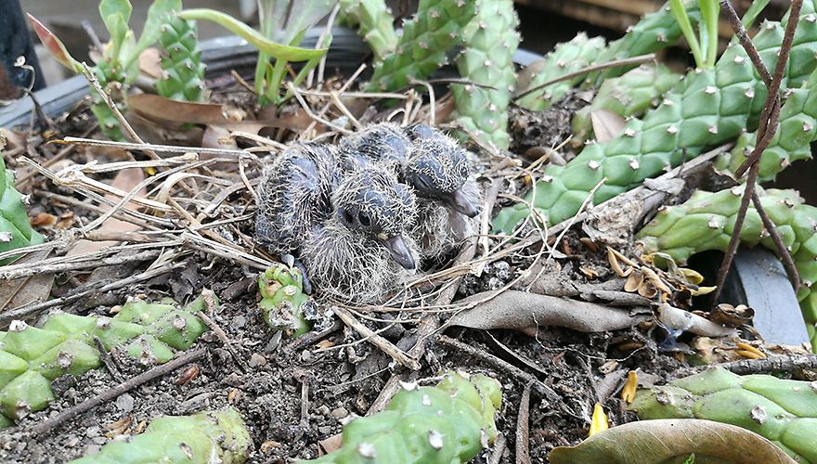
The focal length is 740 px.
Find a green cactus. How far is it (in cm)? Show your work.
Pixel: (625, 96)
Opposite edges: (573, 126), (670, 70)
Span in the image = sqrt((670 - 573)^2 + (126 - 70)^2) = 112 px
Real span ≈ 4.5 cm
Distance from the camera = focal length * real span / span in the image = 740 * 4.5 / 112 = 29.7 cm
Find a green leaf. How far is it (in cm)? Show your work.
Pixel: (253, 36)
Opposite edges: (185, 10), (318, 57)
Span in the image = sqrt((318 - 185)^2 + (57 - 10)^2) = 141 px
Real span ≈ 4.7 cm
Distance from the camera = focal length * real span / span in the image = 740 * 4.7 / 141 = 24.7 cm
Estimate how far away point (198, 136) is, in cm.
29.4
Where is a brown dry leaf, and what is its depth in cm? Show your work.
Pixel: (541, 313)
Opposite edges: (450, 318), (647, 318)
Span in the image = 647 - 450 = 197 px
Real span ≈ 5.8 cm
Distance from the camera = focal length * real span / span in the image = 740 * 5.8 / 197 = 21.8 cm
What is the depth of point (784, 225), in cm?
24.0
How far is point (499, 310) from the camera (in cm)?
21.7
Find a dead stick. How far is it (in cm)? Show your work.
Pixel: (117, 391)
Opposite edges: (32, 431), (206, 350)
Span in the image = sqrt((206 - 32)^2 + (431 - 350)^2) = 192 px
Real span ≈ 4.9 cm
Distance from the camera = focal length * real span / span in the image = 740 * 4.9 / 192 = 18.9 cm
